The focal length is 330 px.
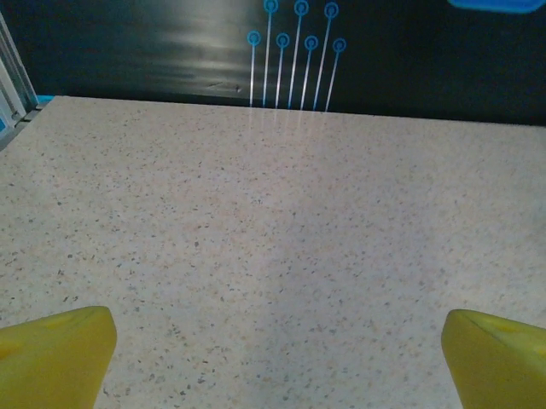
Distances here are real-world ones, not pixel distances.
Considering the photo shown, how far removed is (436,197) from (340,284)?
16.6cm

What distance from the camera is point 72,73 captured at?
1.480ft

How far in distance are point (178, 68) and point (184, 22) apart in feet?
0.195

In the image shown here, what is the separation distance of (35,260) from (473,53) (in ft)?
1.811

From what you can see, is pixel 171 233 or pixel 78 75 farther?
pixel 78 75

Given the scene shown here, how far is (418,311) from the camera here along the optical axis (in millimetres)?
253

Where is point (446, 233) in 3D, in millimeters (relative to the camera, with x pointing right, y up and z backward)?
(166, -29, -316)

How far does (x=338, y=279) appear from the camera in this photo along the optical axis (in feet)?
0.880

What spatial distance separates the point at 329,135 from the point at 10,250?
0.352 metres

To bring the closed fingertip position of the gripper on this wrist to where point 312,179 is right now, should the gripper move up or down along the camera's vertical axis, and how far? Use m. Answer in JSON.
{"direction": "up", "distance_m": 0.061}

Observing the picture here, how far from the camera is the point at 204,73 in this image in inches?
17.85

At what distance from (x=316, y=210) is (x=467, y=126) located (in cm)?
31.0

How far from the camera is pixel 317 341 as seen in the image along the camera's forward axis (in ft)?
0.756

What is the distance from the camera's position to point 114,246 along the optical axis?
0.275 m

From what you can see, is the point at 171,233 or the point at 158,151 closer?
the point at 171,233

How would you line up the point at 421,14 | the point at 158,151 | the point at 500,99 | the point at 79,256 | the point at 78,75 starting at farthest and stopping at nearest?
the point at 500,99, the point at 78,75, the point at 421,14, the point at 158,151, the point at 79,256

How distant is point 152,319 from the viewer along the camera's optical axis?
0.760ft

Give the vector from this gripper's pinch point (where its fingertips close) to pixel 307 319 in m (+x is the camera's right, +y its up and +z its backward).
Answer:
(0.024, -0.050, -0.148)

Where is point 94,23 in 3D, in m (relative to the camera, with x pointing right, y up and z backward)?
(-0.223, 0.226, -0.410)

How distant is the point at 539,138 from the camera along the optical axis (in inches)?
18.55

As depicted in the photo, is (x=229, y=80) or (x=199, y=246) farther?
(x=229, y=80)

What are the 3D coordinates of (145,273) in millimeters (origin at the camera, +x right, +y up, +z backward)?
(-100, -54, -259)

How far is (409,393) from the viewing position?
0.210 metres

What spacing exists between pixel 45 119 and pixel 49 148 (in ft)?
0.224

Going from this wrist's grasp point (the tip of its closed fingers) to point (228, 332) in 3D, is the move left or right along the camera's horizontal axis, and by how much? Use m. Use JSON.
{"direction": "left", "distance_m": 0.032}

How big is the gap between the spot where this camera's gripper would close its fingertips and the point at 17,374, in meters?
0.058

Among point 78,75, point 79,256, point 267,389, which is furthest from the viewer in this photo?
point 78,75
